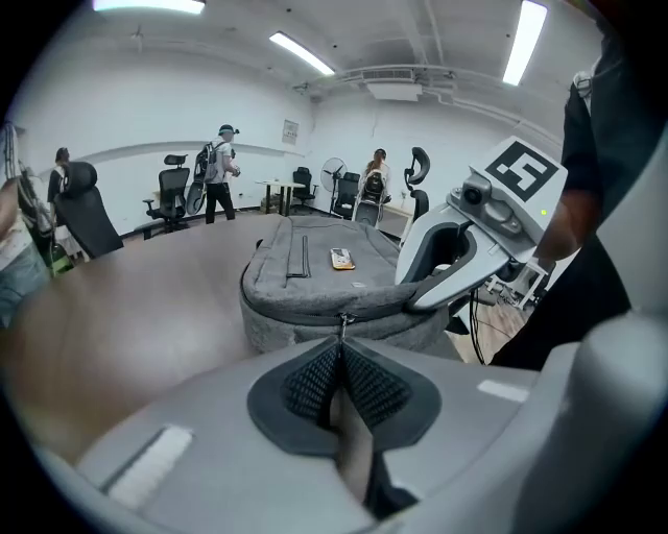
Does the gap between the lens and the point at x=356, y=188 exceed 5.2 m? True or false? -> false
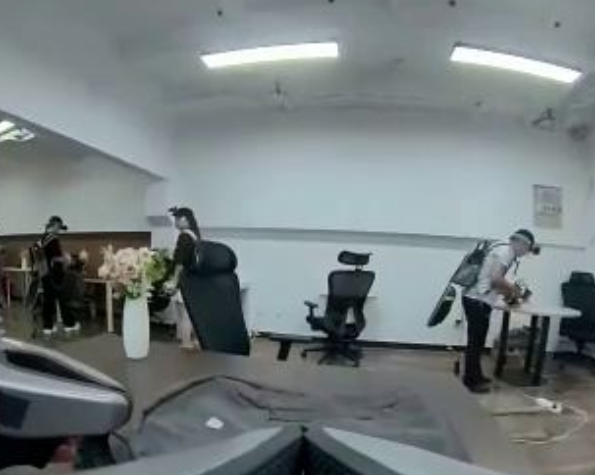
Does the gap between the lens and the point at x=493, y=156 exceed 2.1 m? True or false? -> true
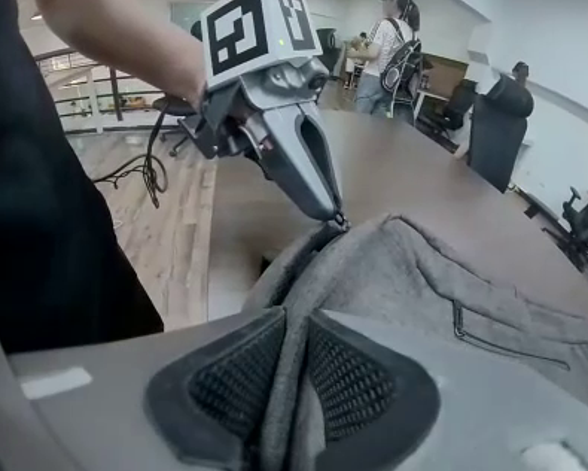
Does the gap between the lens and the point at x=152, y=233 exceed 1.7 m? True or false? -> false
